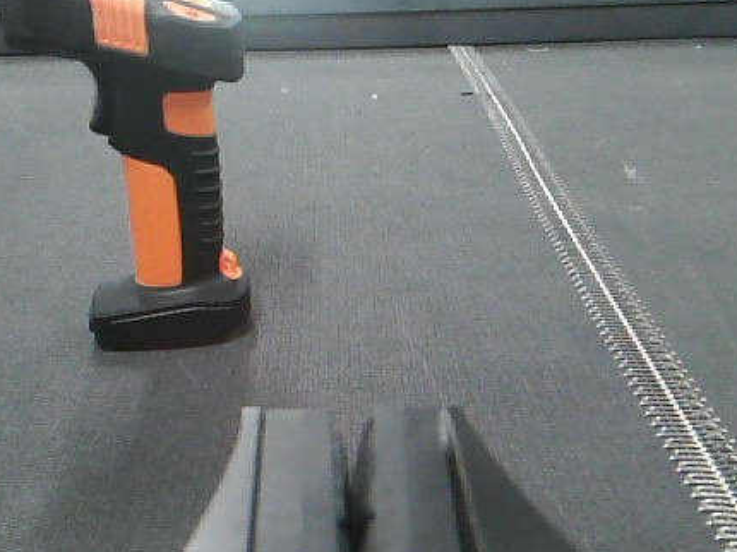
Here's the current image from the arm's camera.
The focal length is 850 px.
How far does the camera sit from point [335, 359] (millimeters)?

around 407 millimeters

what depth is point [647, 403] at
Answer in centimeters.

around 37.2 centimeters

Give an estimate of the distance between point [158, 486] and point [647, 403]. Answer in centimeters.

around 20.5 centimeters

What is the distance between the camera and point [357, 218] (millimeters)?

around 555 millimeters

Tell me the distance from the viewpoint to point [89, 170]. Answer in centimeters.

around 63.8 centimeters

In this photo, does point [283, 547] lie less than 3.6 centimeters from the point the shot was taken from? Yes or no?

no

